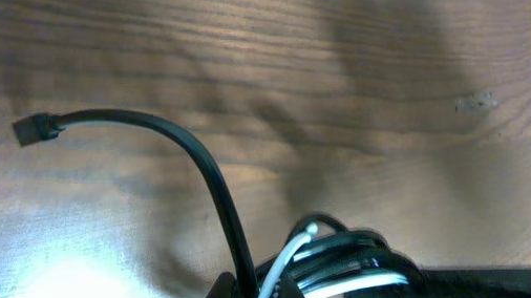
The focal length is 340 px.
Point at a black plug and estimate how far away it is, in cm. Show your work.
Position in the image: (36, 128)
Edges: (33, 116), (41, 141)
Apparent size = sqrt((41 - 33)^2 + (141 - 116)^2) = 26 px
Physical size: about 1.1 cm
Distance = focal length * physical size / apparent size = 340 * 1.1 / 26 = 14.4 cm
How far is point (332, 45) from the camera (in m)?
0.242
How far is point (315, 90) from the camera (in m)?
0.238
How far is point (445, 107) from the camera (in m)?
0.322
